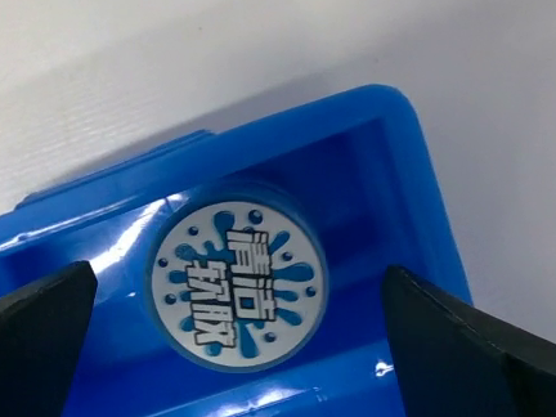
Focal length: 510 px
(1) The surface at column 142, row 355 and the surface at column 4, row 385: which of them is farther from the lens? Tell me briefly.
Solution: The surface at column 142, row 355, by depth.
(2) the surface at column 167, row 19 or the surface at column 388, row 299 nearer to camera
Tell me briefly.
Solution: The surface at column 388, row 299.
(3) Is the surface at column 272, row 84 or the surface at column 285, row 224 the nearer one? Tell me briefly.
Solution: That would be the surface at column 285, row 224.
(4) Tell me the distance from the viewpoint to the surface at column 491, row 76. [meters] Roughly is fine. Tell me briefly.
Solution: I'd say 0.24 metres.
